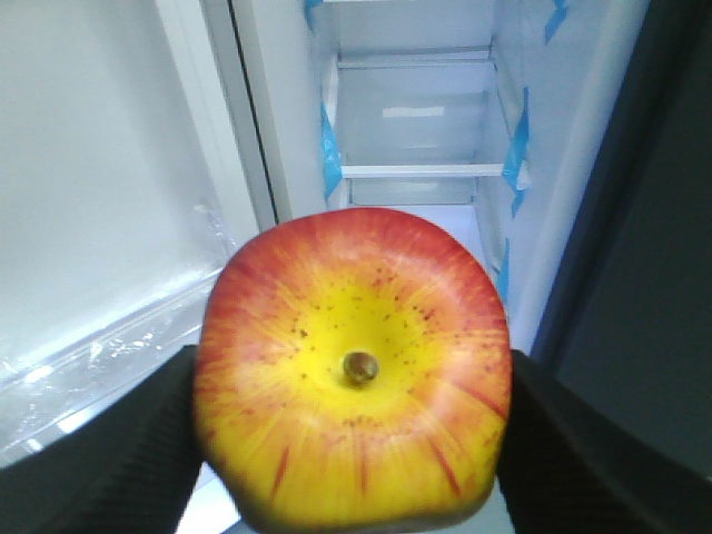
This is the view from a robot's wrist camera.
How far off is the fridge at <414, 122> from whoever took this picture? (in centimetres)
About 110.9cm.
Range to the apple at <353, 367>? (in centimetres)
About 9.6cm.
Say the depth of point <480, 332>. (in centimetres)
About 10.1cm.
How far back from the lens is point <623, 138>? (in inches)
About 21.3in.
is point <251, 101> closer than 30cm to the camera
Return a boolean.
False
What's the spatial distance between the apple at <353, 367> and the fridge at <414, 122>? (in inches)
About 41.6in.
